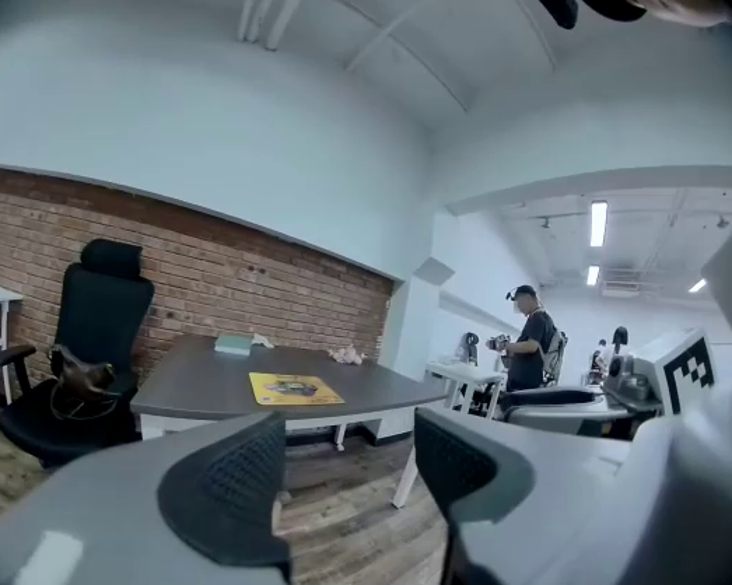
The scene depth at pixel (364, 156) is 4.9 feet.
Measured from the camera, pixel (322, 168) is 4.2 feet away.
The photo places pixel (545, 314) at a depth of 5.0 feet.
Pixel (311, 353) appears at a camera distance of 4.1 feet.
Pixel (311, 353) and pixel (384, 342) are 2.3 feet apart.
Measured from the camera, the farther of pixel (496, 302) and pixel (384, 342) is pixel (496, 302).
